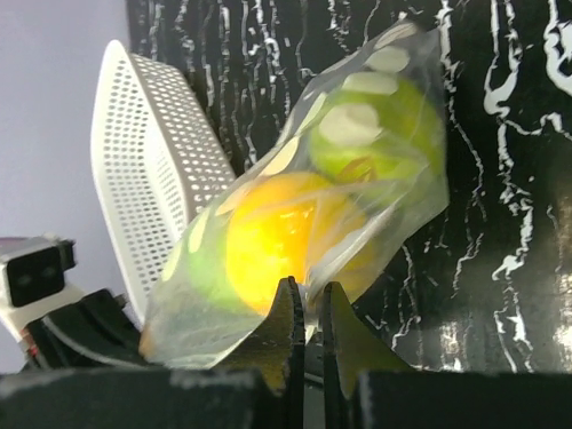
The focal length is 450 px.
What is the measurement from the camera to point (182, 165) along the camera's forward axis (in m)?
0.467

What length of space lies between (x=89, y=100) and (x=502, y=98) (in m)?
0.749

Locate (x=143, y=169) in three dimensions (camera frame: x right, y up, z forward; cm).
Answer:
(-22.6, 7.1, 73.9)

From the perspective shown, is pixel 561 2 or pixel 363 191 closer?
pixel 363 191

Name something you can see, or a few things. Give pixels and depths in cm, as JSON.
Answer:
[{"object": "yellow fruit", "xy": [277, 240], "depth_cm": 18.8}, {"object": "green apple", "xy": [370, 130], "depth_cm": 20.6}]

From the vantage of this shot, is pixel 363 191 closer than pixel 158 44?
Yes

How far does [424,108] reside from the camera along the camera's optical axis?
0.781 feet

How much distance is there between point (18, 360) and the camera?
740 mm

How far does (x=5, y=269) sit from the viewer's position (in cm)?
32.0

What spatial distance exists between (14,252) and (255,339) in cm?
29.8

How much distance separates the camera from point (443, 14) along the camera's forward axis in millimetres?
292

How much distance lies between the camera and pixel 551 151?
9.37 inches

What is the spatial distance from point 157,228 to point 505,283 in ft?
1.741

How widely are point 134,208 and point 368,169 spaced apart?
56.5 centimetres

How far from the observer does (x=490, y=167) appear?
0.269 m

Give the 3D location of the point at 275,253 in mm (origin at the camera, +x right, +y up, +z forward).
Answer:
(-4, -16, 188)

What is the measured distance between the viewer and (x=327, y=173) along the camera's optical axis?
0.195 meters

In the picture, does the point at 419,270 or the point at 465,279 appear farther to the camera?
the point at 419,270
